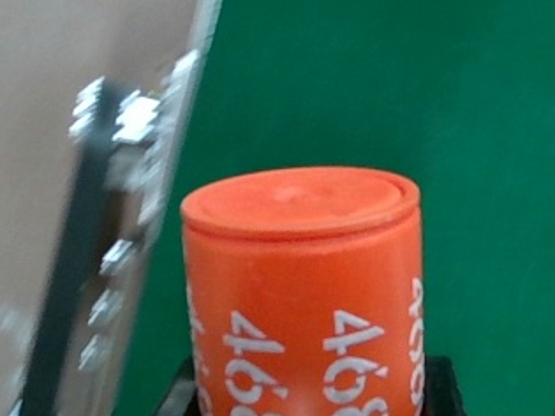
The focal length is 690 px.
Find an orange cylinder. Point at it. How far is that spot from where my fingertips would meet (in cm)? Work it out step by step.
Where the fingertips would meet: at (318, 393), depth ≈ 16.4 cm
Orange cylinder: at (303, 258), depth ≈ 11.9 cm
Ahead = object depth - fingertip depth = 11.9 - 16.4 = -4.5 cm
Right of the fingertips ≈ 0.0 cm
Down from the fingertips ≈ -4.1 cm
Distance = √(ahead² + right² + down²) = √((-4.5)² + 0.0² + (-4.1)²) = 6.1 cm
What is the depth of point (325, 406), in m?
0.123
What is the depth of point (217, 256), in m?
0.123
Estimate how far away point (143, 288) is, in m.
0.192
